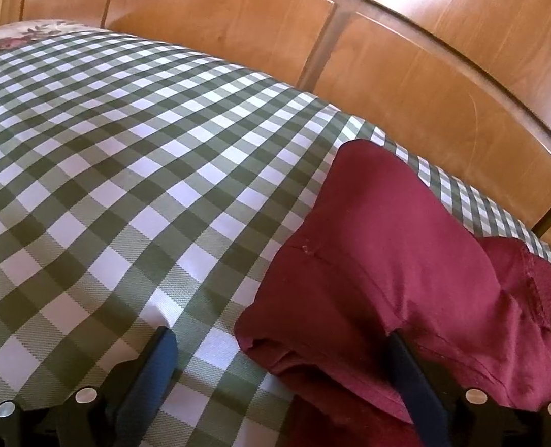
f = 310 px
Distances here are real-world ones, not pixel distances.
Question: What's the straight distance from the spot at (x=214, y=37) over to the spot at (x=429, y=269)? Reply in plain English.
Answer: The vector from the spot at (x=214, y=37) to the spot at (x=429, y=269) has a length of 40 centimeters.

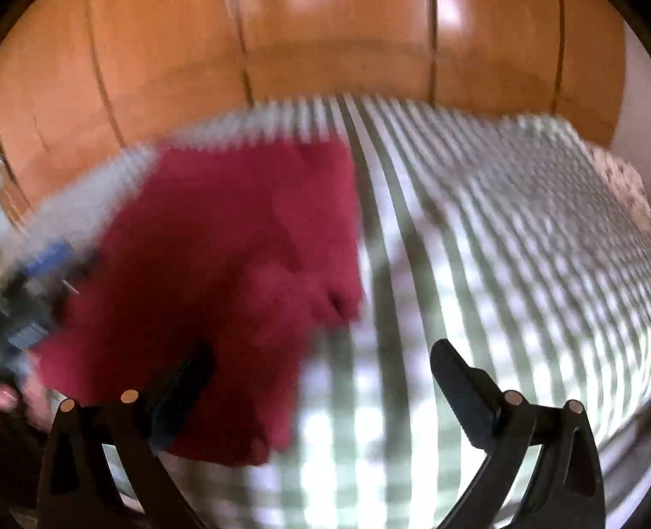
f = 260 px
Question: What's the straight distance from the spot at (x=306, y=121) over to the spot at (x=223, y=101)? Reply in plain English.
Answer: The vector from the spot at (x=306, y=121) to the spot at (x=223, y=101) has a length of 30 centimeters.

